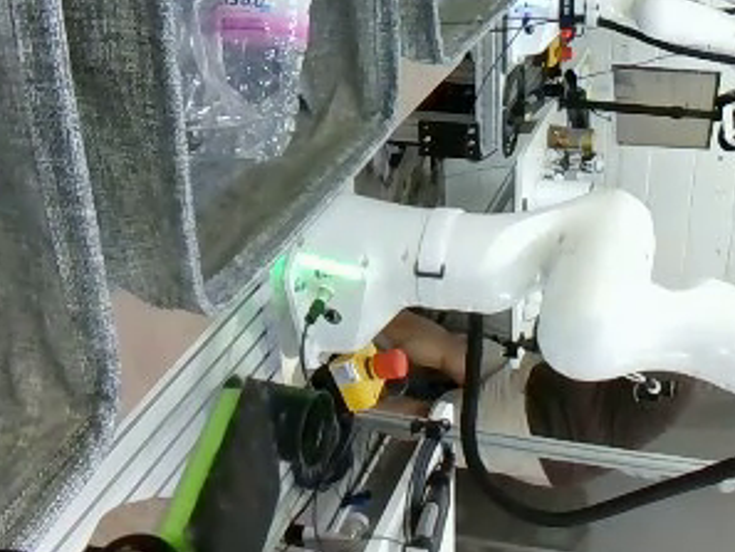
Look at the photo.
[request] What's the camera depth reading for the pink-labelled bottle at <256, 18>?
Options: 46.2 cm | 22.6 cm | 32.3 cm
[reply] 46.2 cm
[request] Not the pixel distance, the real one: how far is the pink-labelled bottle at <256, 18> from the spot at <639, 224>?
Options: 59.0 cm | 91.9 cm
[reply] 59.0 cm
[request] how far is it the spot at <107, 466> to the spot at <627, 139>
Options: 528.3 cm | 351.2 cm | 233.5 cm | 155.2 cm
[reply] 233.5 cm
[request] Looking from the camera, how much further away is the spot at <627, 139> than the spot at <107, 466>?
Options: 200.9 cm | 281.4 cm
[reply] 200.9 cm
[request] Which sits closer to the camera, the spot at <327, 273> or the spot at <75, 392>, in this frame?
Options: the spot at <75, 392> | the spot at <327, 273>
[reply] the spot at <75, 392>
[request] nearer the camera? the spot at <639, 224> or the spot at <728, 28>
Options: the spot at <639, 224> | the spot at <728, 28>
[reply] the spot at <639, 224>
[request] What's the distance to the spot at <647, 90> from the camera position?
Options: 1280.5 cm | 414.5 cm | 235.8 cm | 728.5 cm
[reply] 235.8 cm
[request] distance from the spot at <728, 28> to the spot at <647, 90>?
Options: 96.5 cm | 33.4 cm | 19.7 cm | 56.8 cm
[reply] 56.8 cm
